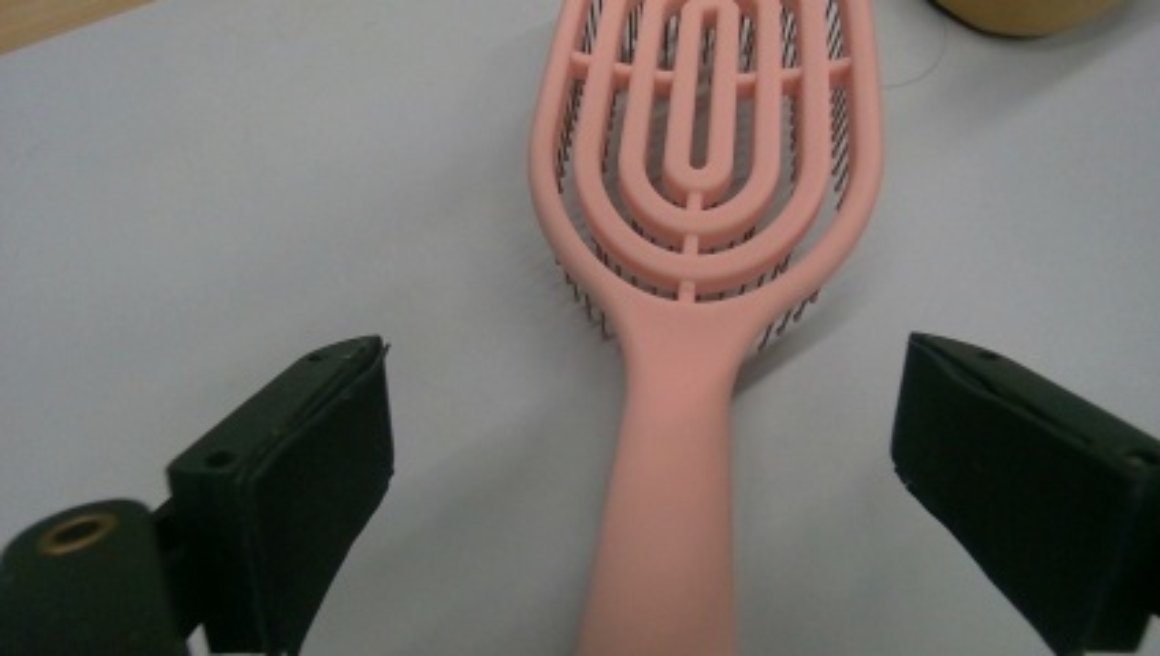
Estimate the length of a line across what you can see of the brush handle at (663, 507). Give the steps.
Physical span: about 2.1 cm
Endpoints: (605, 507), (729, 507)
Span in pixels = 729 - 605 = 124 px
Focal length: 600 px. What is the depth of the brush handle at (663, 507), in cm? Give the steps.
Distance from the camera = focal length * physical span / span in pixels = 600 * 2.1 / 124 = 10.2 cm
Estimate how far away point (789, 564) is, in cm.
12.1
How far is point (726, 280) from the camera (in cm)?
11.8
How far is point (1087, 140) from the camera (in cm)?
16.8
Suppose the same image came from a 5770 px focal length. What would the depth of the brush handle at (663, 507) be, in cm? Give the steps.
Distance from the camera = focal length * physical span / span in pixels = 5770 * 2.1 / 124 = 97.7 cm
